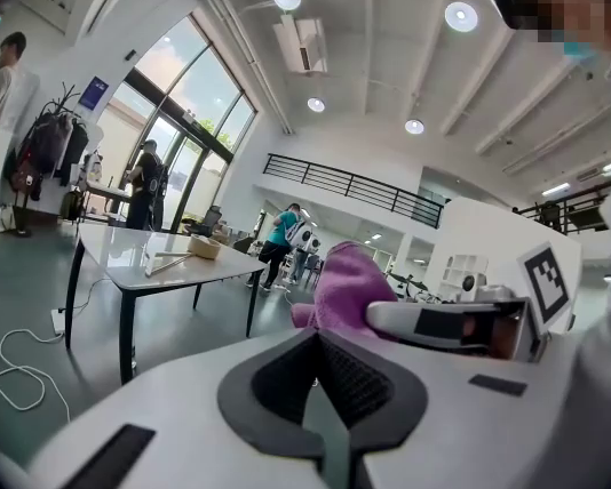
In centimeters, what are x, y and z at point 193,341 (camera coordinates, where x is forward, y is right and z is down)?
(120.1, -93.3, 80.4)

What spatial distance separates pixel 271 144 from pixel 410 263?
8.272 metres

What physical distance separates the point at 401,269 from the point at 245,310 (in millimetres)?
4549

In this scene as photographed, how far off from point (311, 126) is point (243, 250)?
18.512 ft

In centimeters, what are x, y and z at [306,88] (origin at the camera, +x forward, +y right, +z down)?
(474.7, -3.6, -540.3)

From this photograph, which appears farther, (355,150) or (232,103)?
(355,150)

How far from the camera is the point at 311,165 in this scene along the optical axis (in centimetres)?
565.2

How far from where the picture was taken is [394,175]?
16.658 ft

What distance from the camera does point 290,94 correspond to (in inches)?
203.57

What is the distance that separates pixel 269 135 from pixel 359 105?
11.067ft

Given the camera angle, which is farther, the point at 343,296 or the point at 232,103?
the point at 232,103

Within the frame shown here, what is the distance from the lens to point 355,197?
5.329 metres

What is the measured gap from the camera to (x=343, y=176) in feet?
17.732

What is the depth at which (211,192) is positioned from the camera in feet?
15.424

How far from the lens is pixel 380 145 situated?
5.211 metres

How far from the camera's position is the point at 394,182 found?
5066 mm

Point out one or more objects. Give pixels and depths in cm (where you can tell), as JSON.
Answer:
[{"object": "cloth", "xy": [343, 282], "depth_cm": 14.9}, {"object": "coat rack", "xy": [49, 141]}]

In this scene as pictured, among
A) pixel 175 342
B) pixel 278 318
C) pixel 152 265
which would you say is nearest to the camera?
pixel 152 265
